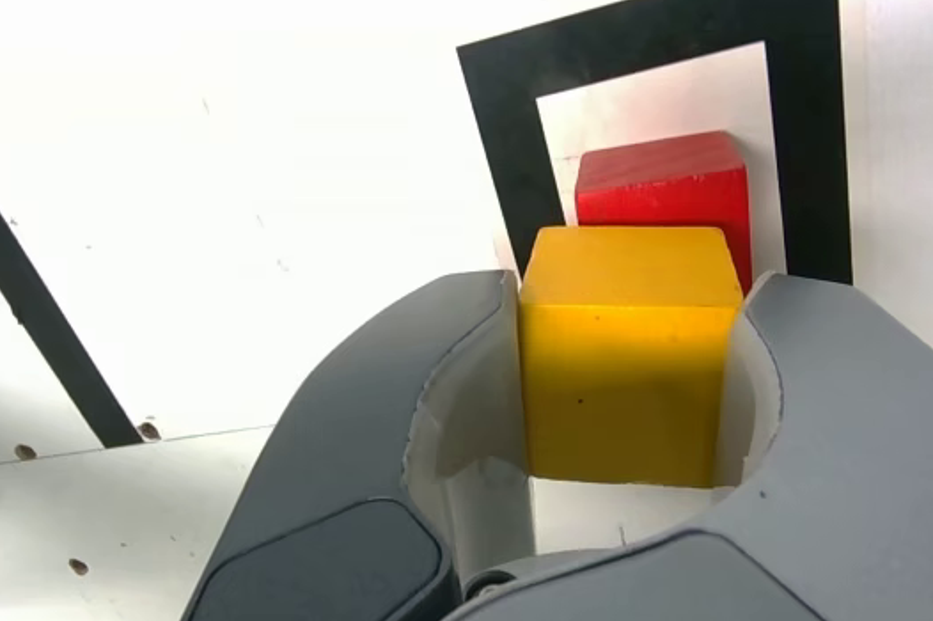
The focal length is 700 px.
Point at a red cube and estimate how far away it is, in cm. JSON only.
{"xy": [689, 178], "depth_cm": 15.0}
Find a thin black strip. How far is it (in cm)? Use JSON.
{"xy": [34, 307], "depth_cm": 25.3}
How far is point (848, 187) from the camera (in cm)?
19.2
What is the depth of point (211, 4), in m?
0.193
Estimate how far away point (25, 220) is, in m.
0.236
